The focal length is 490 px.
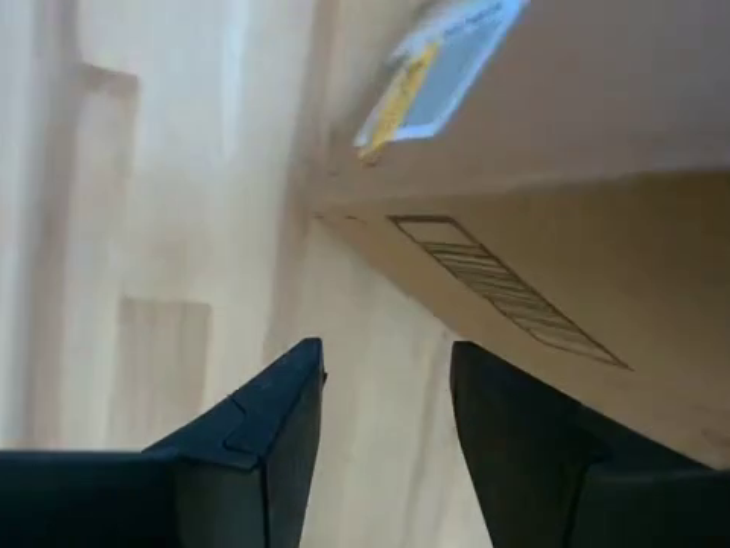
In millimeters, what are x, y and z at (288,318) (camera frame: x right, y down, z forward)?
(-41, 23, 255)

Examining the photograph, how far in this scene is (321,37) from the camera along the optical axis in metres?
0.244

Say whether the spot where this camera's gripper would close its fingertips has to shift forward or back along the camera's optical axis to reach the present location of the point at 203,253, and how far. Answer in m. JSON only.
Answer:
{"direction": "forward", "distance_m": 0.125}

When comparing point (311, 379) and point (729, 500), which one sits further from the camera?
point (311, 379)

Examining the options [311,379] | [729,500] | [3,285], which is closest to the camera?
[729,500]

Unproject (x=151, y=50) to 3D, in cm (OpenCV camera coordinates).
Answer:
(-9.7, -10.1, 21.7)

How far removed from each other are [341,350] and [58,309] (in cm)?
13.9

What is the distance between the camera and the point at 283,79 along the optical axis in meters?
0.241

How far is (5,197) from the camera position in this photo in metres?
0.200

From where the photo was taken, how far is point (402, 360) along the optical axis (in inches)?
11.22

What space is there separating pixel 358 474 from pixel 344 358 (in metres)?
0.070

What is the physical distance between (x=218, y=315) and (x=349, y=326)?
7.1cm

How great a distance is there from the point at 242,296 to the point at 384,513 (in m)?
0.157

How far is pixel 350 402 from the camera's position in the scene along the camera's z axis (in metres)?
0.275

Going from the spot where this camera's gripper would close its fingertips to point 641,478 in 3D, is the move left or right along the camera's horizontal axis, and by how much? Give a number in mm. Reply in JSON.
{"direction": "right", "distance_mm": 23}

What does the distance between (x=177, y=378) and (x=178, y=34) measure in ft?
0.530

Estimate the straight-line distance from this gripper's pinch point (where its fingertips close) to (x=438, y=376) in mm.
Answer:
195

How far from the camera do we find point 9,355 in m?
0.205

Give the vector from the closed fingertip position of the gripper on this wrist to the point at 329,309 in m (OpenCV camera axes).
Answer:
(-0.024, -0.001, 0.154)

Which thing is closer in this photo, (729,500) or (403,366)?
(729,500)

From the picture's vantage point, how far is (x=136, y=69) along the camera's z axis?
215 millimetres

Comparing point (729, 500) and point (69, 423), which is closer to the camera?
point (729, 500)

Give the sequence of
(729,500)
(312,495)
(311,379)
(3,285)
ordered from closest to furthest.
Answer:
1. (729,500)
2. (311,379)
3. (3,285)
4. (312,495)

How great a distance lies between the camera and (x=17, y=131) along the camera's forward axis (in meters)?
0.199

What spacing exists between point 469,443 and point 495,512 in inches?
0.54

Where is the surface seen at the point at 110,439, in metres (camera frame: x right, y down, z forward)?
(-0.121, 0.078, 0.225)

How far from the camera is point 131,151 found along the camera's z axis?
8.58 inches
